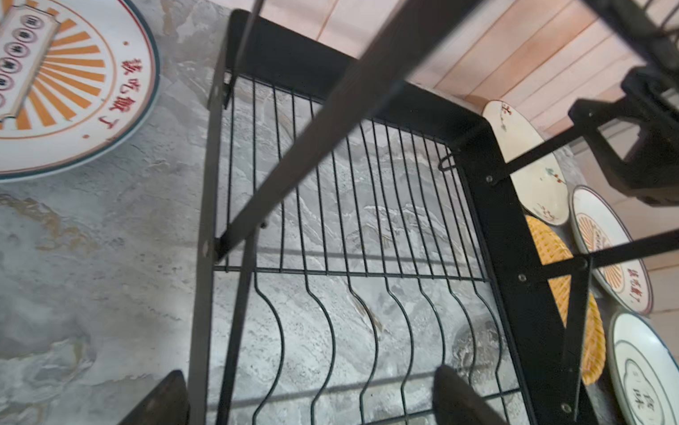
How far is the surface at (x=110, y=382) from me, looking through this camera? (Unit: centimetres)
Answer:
14.6
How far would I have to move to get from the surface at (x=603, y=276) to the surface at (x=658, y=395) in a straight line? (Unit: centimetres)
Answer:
15.0
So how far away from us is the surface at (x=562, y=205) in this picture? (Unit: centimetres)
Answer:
50.4
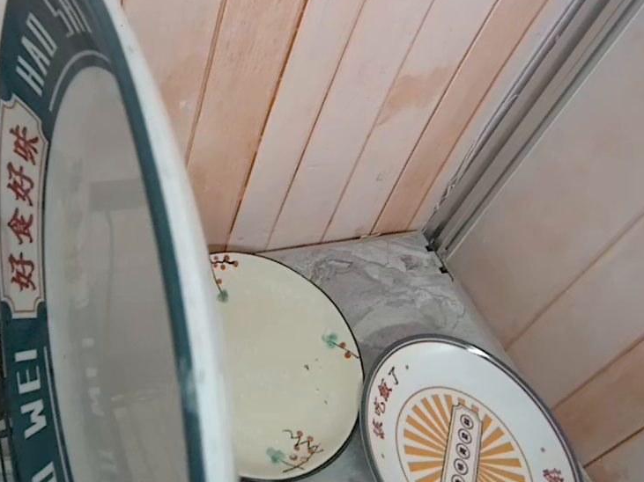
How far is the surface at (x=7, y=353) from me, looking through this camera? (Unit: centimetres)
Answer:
23.5
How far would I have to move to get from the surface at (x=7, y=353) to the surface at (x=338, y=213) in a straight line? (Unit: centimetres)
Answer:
44.3
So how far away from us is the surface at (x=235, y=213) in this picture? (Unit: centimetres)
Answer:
57.0
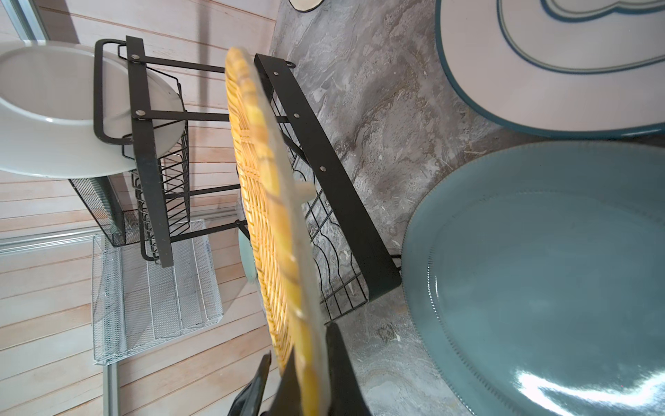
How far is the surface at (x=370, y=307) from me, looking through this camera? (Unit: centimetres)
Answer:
33.6
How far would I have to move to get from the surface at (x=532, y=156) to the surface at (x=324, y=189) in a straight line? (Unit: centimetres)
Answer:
17.9
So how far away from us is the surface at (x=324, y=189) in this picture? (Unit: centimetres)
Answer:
27.3
